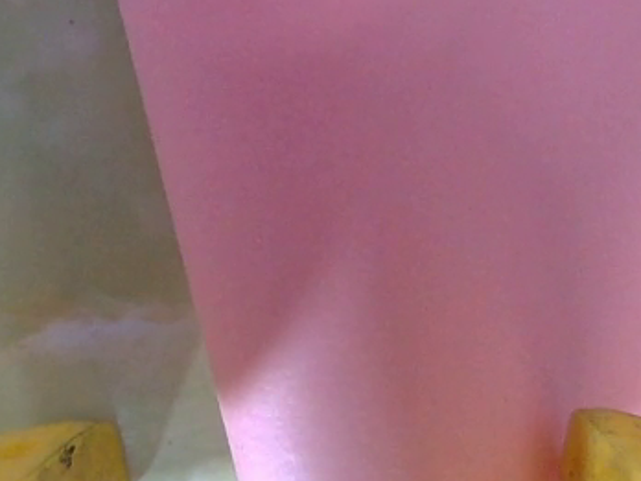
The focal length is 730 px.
1. In the eye-in-hand camera, how far vertically is the pink paper @ (472, 137) from the gripper's approach line? Round it.
up 3 centimetres
2. How far ahead along the tool axis is the pink paper @ (472, 137) from the TCP? Round it.
1 centimetre
3. Relative to the TCP, is the pink paper @ (472, 137) off to the right? (Y/N)
Y
